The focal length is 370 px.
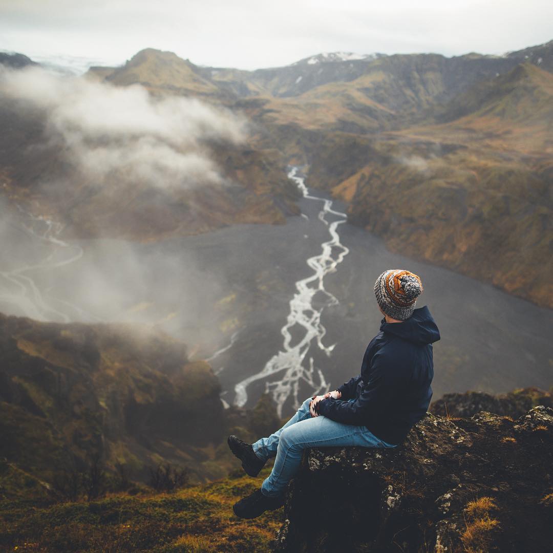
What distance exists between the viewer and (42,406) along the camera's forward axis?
3030 cm

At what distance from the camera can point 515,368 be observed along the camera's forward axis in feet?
218

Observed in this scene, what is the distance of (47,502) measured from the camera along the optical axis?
407 inches

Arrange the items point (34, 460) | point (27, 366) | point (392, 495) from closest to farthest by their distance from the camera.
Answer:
point (392, 495) < point (34, 460) < point (27, 366)

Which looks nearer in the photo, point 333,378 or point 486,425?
point 486,425

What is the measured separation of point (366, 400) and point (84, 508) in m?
7.93

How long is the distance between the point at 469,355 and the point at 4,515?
7382cm

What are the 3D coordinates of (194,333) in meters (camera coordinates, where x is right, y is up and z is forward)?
(-16.07, -11.23, 72.62)

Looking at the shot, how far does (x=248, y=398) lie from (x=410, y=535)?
175 ft

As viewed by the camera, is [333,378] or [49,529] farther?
[333,378]

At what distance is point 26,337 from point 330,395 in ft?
138

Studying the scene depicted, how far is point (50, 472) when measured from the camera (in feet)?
65.7

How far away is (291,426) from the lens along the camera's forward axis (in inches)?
221

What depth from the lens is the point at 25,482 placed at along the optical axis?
14.2 m

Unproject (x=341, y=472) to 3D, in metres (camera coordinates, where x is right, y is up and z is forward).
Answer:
(0.98, -2.97, 5.57)

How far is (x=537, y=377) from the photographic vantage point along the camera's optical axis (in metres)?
64.6

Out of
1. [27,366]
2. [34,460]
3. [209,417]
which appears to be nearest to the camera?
[34,460]

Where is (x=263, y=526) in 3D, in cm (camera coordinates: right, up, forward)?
(-27, -539, 795)

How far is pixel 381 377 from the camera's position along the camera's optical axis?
4.78 metres

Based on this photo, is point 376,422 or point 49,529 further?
point 49,529

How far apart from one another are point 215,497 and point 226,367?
53691 millimetres

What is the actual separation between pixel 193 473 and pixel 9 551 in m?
25.6

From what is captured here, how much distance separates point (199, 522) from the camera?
8.23m
